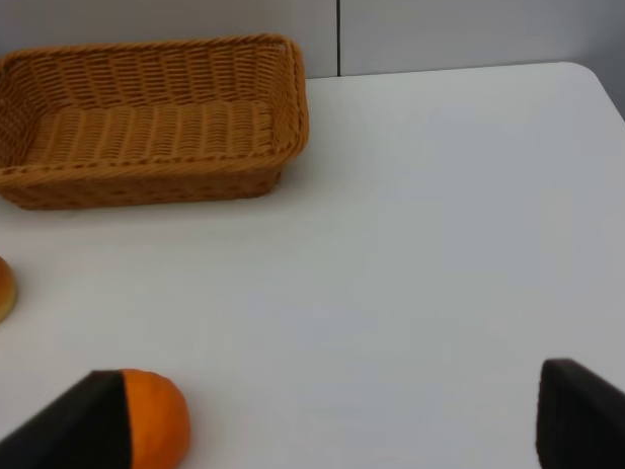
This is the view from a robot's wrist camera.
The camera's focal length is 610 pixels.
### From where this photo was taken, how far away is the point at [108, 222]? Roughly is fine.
54 centimetres

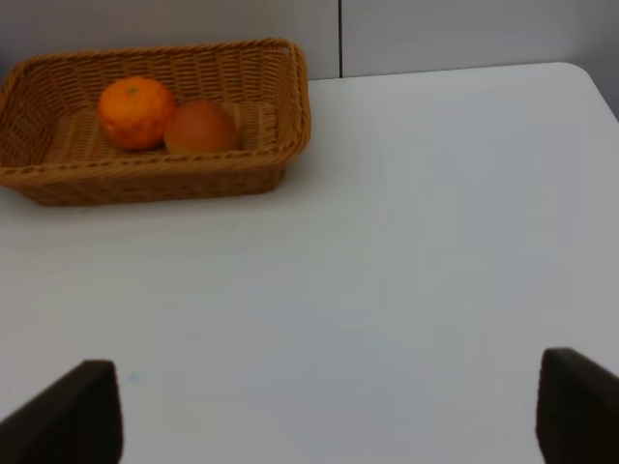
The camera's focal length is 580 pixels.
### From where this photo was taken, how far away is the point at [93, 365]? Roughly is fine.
11 centimetres

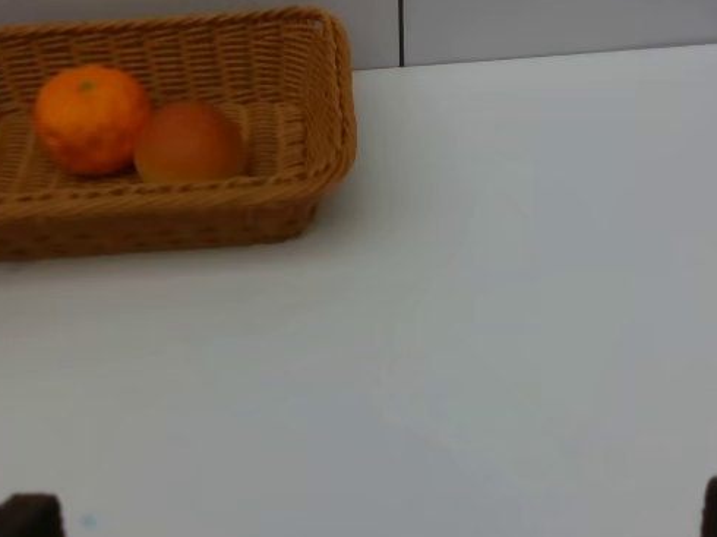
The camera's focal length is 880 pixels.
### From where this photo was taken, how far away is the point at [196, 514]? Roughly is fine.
42 centimetres

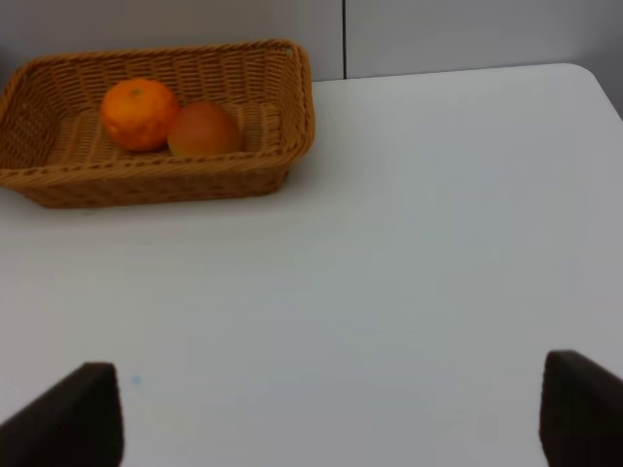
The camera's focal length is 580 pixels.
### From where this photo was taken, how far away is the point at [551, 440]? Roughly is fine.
11 centimetres

